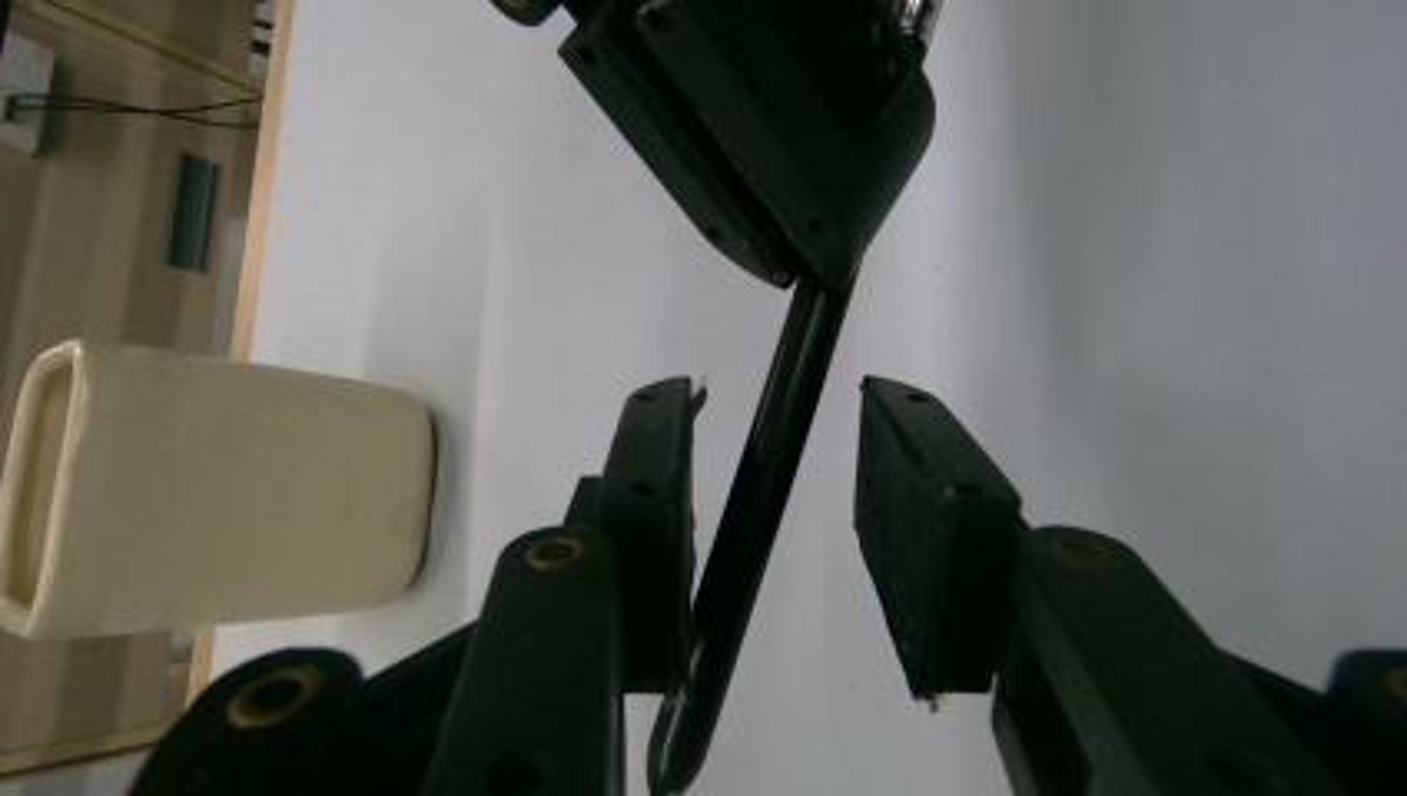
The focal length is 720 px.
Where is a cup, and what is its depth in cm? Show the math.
Pixel: (217, 479)
Opposite edges: (217, 359), (217, 621)
Span in pixels = 621 - 359 = 262 px
Real span ≈ 7.9 cm
Distance from the camera = focal length × real span / span in pixels = 720 × 7.9 / 262 = 21.7 cm
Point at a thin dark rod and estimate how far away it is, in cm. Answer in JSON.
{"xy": [735, 572], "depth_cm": 7.7}
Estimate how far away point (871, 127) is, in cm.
8.0
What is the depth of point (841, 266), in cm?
8.6
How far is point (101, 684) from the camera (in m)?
1.127
